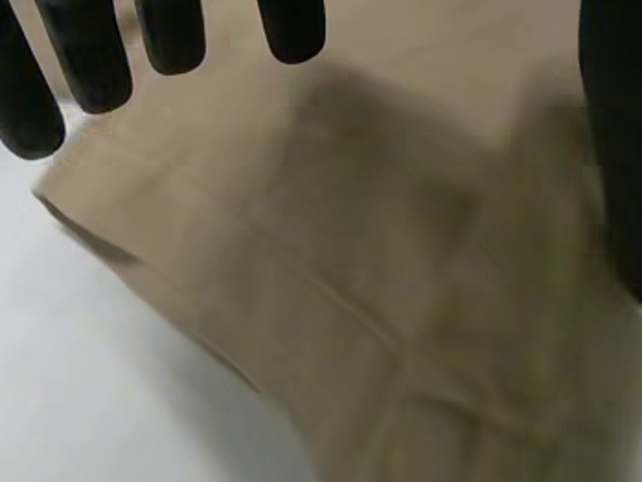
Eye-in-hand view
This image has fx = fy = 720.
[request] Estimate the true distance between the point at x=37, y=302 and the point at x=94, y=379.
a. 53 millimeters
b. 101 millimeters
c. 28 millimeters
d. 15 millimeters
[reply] a. 53 millimeters
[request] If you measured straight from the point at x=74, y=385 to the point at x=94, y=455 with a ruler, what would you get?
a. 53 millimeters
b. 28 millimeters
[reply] b. 28 millimeters
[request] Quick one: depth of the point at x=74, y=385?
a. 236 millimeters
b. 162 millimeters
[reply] a. 236 millimeters
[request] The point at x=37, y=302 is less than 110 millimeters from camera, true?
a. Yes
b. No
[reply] b. No
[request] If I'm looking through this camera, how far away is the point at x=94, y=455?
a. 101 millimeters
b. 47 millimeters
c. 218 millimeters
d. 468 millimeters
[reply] c. 218 millimeters
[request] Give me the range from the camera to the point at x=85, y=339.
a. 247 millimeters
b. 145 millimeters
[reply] a. 247 millimeters
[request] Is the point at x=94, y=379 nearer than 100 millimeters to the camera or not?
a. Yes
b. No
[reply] b. No
